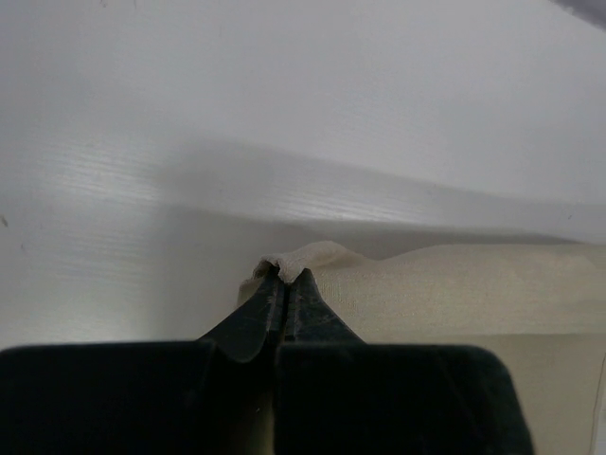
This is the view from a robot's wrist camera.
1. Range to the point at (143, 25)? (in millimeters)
248
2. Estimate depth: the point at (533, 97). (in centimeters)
35.8
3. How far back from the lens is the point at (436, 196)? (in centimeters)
33.6
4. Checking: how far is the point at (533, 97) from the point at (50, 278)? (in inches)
17.3
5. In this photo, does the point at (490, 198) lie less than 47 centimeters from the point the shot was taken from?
Yes
